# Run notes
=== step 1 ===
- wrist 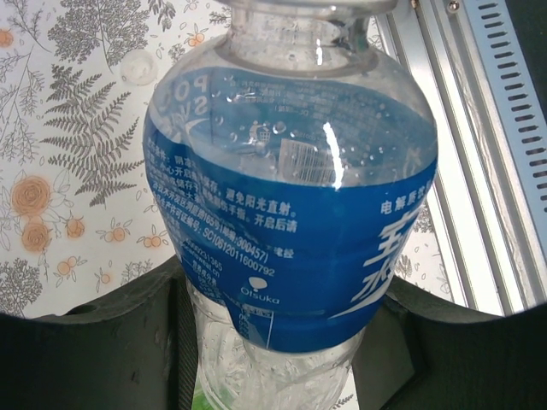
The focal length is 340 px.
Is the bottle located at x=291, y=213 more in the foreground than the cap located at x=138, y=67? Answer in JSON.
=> {"answer": true}
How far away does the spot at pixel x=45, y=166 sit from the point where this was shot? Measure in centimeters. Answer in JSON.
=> {"answer_cm": 32.9}
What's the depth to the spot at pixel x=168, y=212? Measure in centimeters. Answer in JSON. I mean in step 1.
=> {"answer_cm": 7.3}
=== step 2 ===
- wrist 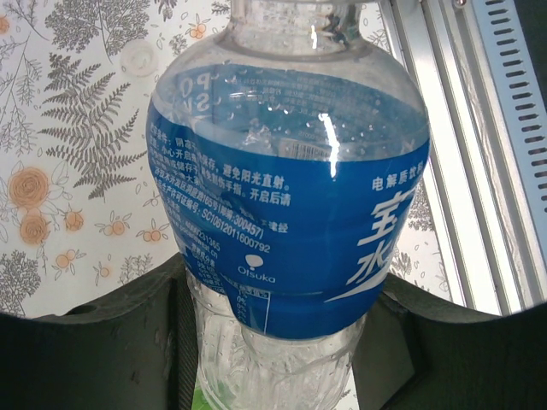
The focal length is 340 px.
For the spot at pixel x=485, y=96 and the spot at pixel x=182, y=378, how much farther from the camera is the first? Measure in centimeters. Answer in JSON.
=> {"answer_cm": 21.5}
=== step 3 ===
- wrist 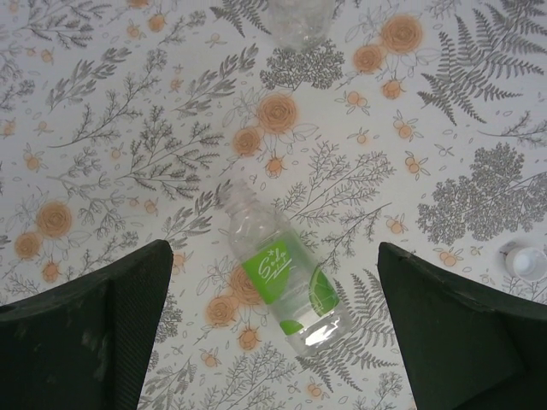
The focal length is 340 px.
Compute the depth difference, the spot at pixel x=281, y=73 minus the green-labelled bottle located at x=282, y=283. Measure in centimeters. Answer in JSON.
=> {"answer_cm": 6.5}
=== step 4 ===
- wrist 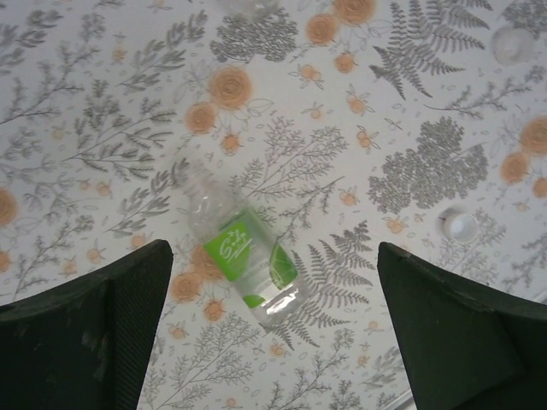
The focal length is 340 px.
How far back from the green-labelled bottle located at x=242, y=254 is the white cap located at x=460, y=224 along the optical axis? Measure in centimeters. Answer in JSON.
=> {"answer_cm": 6.2}
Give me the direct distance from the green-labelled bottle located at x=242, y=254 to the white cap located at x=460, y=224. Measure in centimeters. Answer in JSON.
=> {"answer_cm": 23.4}
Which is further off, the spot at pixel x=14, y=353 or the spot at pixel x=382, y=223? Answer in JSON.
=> {"answer": "spot at pixel x=382, y=223"}
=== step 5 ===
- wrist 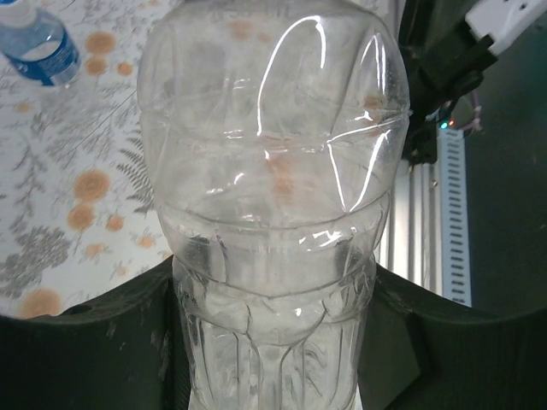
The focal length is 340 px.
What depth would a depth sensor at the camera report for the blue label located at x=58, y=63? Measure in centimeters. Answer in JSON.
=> {"answer_cm": 33.9}
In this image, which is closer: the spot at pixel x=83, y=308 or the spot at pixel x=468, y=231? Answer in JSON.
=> {"answer": "spot at pixel x=83, y=308"}
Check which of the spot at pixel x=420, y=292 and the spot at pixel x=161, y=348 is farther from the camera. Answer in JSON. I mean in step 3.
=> {"answer": "spot at pixel x=161, y=348"}
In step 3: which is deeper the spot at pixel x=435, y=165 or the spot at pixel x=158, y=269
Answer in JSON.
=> {"answer": "spot at pixel x=435, y=165"}
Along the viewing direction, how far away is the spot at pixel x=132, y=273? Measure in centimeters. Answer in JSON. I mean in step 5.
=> {"answer_cm": 38.0}
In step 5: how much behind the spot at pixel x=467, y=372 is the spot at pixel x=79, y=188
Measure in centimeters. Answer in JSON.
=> {"answer_cm": 34.6}
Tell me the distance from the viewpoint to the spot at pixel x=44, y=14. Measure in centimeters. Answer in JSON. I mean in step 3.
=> {"answer_cm": 36.2}
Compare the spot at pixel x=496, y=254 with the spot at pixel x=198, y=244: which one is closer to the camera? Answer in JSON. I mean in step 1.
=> {"answer": "spot at pixel x=198, y=244"}
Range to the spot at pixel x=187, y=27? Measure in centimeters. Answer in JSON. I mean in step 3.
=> {"answer_cm": 35.0}
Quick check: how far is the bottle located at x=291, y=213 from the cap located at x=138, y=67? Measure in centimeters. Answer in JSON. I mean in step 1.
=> {"answer_cm": 34.5}
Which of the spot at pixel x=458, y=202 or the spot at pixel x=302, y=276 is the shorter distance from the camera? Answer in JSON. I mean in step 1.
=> {"answer": "spot at pixel x=302, y=276"}
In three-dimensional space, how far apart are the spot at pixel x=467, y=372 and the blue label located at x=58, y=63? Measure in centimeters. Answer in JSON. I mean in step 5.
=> {"answer_cm": 41.6}
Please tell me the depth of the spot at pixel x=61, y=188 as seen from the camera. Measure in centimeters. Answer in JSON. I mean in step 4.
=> {"answer_cm": 33.1}
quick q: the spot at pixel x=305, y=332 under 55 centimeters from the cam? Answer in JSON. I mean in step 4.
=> {"answer": true}
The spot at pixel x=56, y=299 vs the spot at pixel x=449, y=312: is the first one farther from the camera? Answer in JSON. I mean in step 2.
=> {"answer": true}
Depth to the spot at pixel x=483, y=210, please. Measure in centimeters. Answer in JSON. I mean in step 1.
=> {"answer_cm": 30.7}
